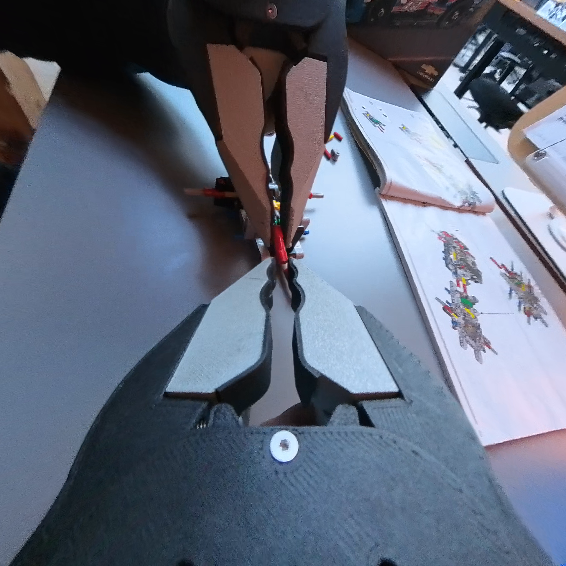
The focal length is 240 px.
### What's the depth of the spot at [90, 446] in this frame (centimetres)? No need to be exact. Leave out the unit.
5

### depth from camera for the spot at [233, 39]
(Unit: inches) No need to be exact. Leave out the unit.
5

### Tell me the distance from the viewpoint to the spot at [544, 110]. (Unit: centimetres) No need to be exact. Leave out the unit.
32

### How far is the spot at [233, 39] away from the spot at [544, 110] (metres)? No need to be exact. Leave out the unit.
0.45

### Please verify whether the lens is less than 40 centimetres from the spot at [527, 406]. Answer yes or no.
yes

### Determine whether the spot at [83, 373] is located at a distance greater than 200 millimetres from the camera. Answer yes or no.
no

